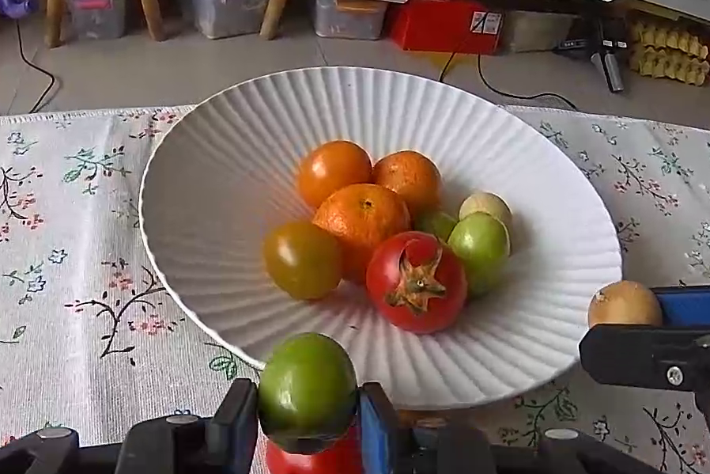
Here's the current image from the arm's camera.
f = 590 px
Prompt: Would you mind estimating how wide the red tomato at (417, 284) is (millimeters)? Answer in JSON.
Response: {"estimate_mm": 38}

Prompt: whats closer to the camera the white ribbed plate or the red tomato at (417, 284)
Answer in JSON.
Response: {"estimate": "red tomato"}

